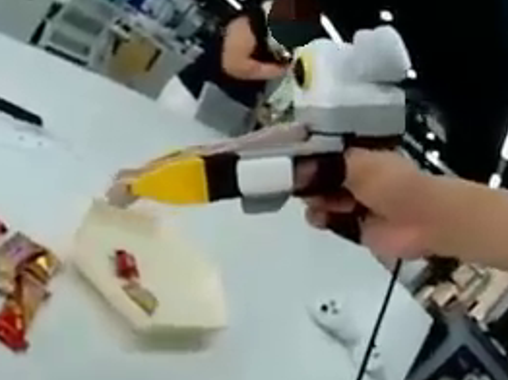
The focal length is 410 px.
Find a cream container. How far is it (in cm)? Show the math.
Location: (148, 270)
Edge pixels: (87, 211), (211, 335)
Size in the image = √((211 − 87)² + (335 − 211)²) = 175 px
True size ≈ 21.0 cm
Distance = focal length × true size ÷ size in the image = 410 × 21.0 ÷ 175 = 49.2 cm
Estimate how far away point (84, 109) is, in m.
0.861
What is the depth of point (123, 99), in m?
1.156
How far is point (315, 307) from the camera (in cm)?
75.0
